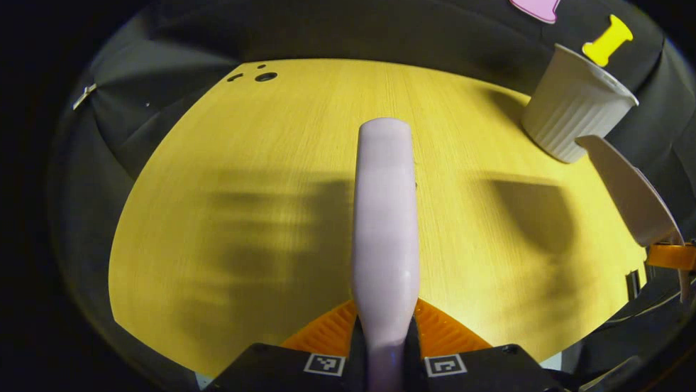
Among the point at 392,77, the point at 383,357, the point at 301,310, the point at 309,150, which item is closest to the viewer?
the point at 383,357

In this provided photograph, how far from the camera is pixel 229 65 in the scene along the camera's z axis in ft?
1.620

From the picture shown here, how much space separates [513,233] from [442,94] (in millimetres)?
360

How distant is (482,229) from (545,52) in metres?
0.628

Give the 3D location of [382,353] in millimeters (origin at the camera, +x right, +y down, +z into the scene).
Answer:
(13, 87, 85)

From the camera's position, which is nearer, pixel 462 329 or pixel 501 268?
pixel 462 329

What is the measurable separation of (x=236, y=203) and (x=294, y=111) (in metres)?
0.205

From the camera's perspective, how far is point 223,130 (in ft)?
1.089

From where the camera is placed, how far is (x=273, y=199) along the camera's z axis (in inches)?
10.04

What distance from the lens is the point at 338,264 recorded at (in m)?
0.213

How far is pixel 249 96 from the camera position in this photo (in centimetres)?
39.5

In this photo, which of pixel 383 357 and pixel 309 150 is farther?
pixel 309 150

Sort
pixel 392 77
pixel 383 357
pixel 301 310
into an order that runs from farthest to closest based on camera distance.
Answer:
pixel 392 77 → pixel 301 310 → pixel 383 357

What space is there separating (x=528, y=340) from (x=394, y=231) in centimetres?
24.6

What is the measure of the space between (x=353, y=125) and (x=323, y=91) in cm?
13.4

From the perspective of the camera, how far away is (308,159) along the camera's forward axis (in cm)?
29.1

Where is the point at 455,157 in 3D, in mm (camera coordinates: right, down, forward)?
(157, -66, 303)

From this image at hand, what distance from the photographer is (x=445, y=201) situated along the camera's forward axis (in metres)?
0.258

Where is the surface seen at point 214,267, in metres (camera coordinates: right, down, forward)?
(-0.149, 0.085, 0.206)

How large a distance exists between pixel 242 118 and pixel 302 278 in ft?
1.032

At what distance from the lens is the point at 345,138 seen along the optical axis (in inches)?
12.43

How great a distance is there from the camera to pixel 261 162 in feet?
0.948
